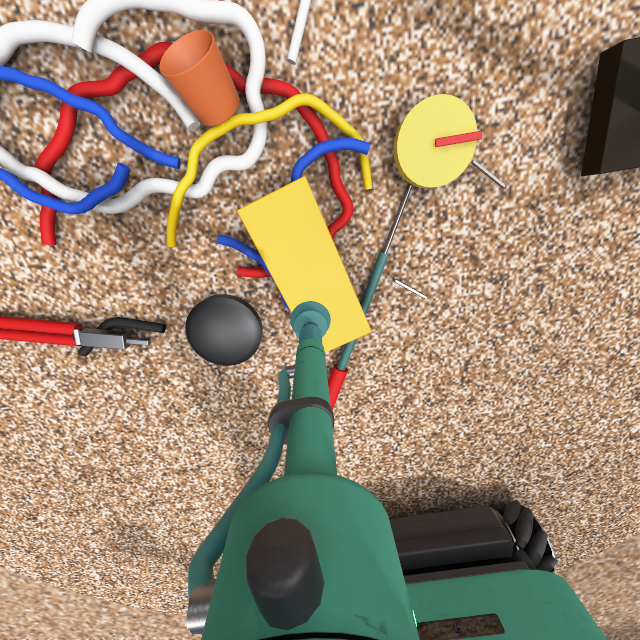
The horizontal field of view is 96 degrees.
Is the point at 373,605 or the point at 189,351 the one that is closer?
the point at 373,605

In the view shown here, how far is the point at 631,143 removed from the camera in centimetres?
36.4

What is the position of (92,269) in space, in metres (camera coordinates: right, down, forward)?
(-0.357, -0.079, 0.446)

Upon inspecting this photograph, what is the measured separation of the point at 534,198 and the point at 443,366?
302mm

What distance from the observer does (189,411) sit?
0.547 meters

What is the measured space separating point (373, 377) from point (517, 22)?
530 mm

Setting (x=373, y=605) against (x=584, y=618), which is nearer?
(x=373, y=605)

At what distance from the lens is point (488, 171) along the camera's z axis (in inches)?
15.53

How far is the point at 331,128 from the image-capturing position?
1.269ft

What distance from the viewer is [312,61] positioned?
36.0cm

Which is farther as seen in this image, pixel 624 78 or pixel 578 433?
pixel 578 433

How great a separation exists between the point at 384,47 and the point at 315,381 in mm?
442

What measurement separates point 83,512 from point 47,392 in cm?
32.1

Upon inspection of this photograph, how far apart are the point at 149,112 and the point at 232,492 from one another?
70.4 centimetres

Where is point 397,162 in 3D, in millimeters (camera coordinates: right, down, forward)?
(104, -212, 382)

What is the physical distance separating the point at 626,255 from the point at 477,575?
601 millimetres

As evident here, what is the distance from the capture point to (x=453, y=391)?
0.548 metres

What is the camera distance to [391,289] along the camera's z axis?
471 millimetres

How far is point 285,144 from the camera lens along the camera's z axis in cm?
39.2

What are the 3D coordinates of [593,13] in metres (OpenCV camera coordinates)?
(0.339, -0.379, 0.351)

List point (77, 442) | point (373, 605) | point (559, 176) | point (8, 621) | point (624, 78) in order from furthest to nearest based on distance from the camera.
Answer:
1. point (8, 621)
2. point (77, 442)
3. point (559, 176)
4. point (624, 78)
5. point (373, 605)

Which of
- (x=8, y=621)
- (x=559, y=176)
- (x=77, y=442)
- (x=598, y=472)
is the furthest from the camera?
(x=8, y=621)

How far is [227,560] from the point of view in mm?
61
